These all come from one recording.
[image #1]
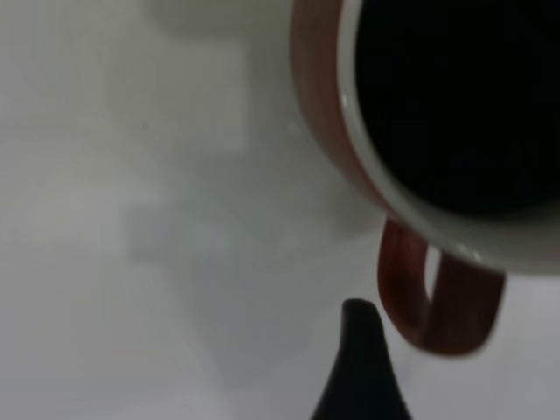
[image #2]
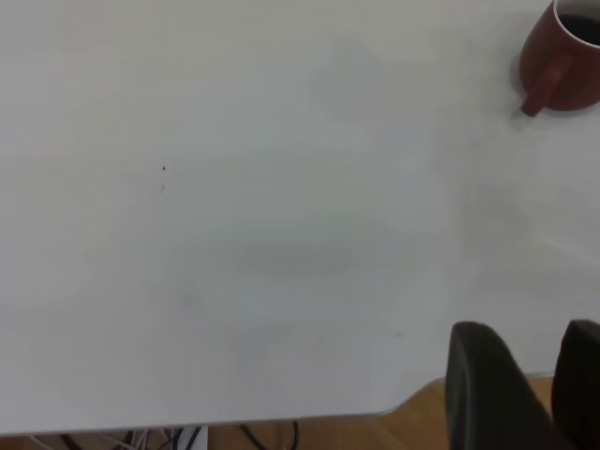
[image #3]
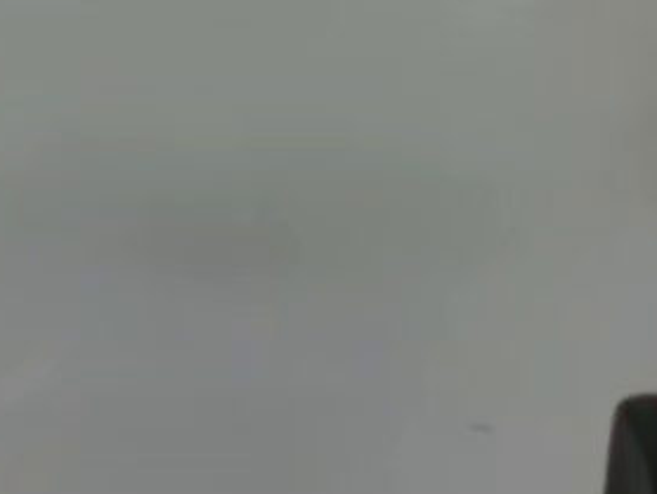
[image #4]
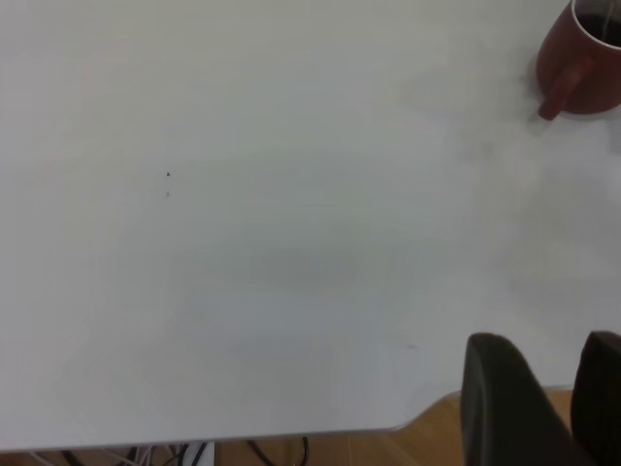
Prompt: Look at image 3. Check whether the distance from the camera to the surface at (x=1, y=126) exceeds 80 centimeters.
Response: No.

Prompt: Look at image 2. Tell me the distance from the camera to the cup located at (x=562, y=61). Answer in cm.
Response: 51.4

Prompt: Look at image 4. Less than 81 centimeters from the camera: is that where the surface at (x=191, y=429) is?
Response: Yes.

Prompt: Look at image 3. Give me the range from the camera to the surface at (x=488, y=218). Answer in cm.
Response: 50.9

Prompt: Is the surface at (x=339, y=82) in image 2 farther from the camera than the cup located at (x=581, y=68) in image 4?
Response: Yes.

